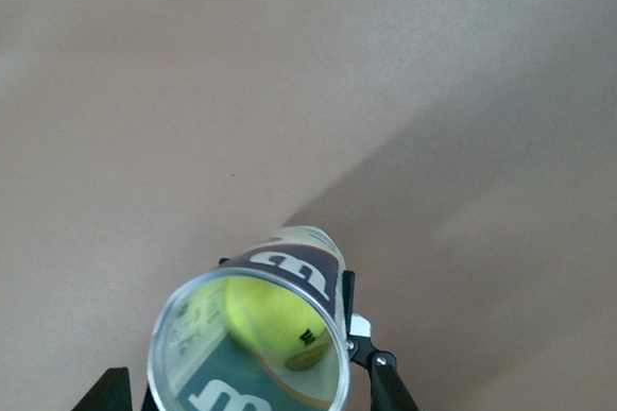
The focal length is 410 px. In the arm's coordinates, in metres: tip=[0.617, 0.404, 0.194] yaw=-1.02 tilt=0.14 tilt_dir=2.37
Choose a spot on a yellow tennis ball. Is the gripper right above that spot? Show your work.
Yellow tennis ball: pixel (271, 312)
Going straight down, the gripper lands at: (271, 322)
Error right in the picture ~ 0.000 m
Error up in the picture ~ 0.006 m
Picture right, in the arm's axes = (cos(yaw), sin(yaw)) = (cos(-1.02), sin(-1.02)) = (0.523, -0.852)
Picture up, in the arm's axes = (-sin(yaw), cos(yaw)) = (0.852, 0.523)
Move = error right * picture right + error up * picture up = 0.000 * (0.523, -0.852) + 0.006 * (0.852, 0.523) = (0.005, 0.003) m
New position = tip + move = (0.617, 0.404) + (0.005, 0.003) = (0.622, 0.407) m
Length of the move = sqrt(0.005**2 + 0.003**2) = 0.006 m
Lined up (within 0.02 m)? 0.006 < 0.02, so yes
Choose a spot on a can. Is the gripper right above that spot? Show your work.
Can: pixel (241, 408)
Going straight down, the gripper lands at: (271, 322)
Error right in the picture ~ -0.008 m
Error up in the picture ~ -0.023 m
Picture right, in the arm's axes = (cos(yaw), sin(yaw)) = (cos(-1.02), sin(-1.02)) = (0.523, -0.852)
Picture up, in the arm's axes = (-sin(yaw), cos(yaw)) = (0.852, 0.523)
Move = error right * picture right + error up * picture up = -0.008 * (0.523, -0.852) + (-0.023) * (0.852, 0.523) = (-0.024, -0.005) m
New position = tip + move = (0.617, 0.404) + (-0.024, -0.005) = (0.593, 0.399) m
Length of the move = sqrt((-0.024)**2 + (-0.005)**2) = 0.025 m
Lined up (within 0.02 m)? 0.025 >= 0.02, so no
